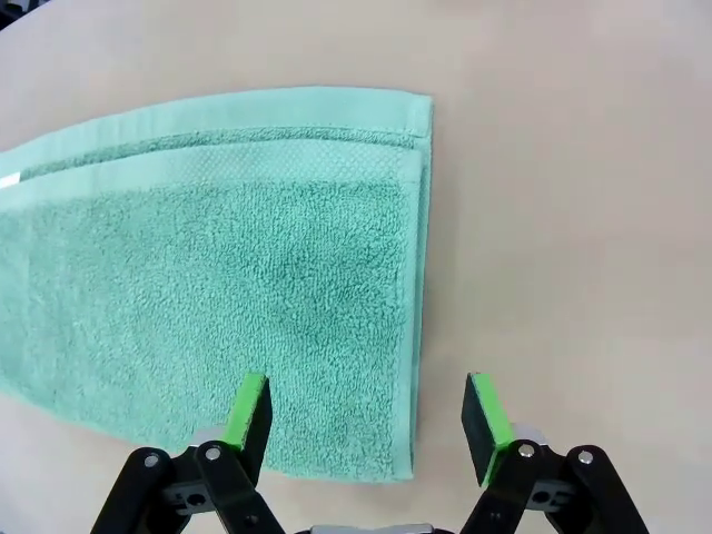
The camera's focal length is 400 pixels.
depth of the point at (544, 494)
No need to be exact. Roughly 88 mm.
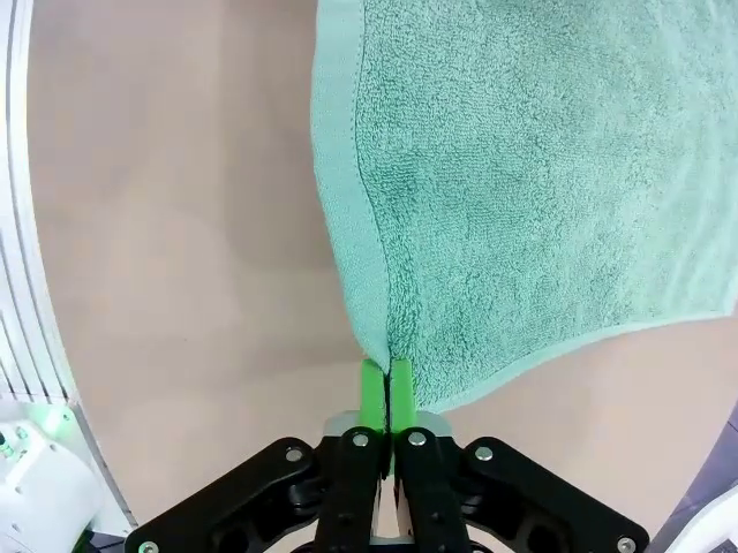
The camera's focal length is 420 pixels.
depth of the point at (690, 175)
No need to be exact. Roughly 205 mm.
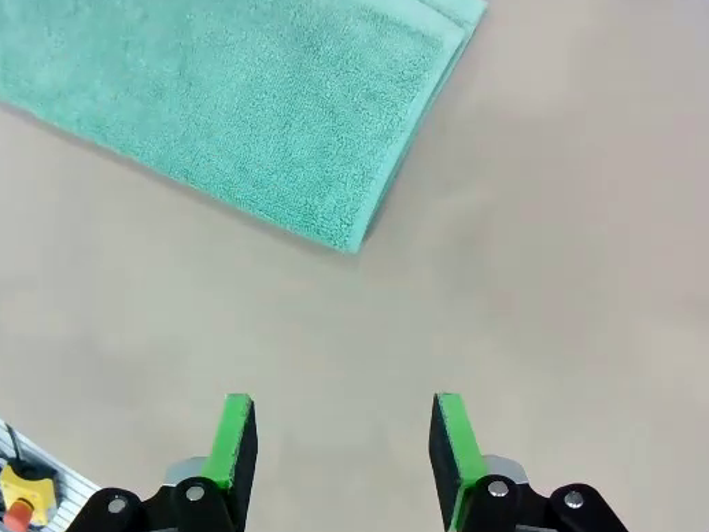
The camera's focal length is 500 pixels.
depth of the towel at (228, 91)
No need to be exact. Roughly 287 mm.
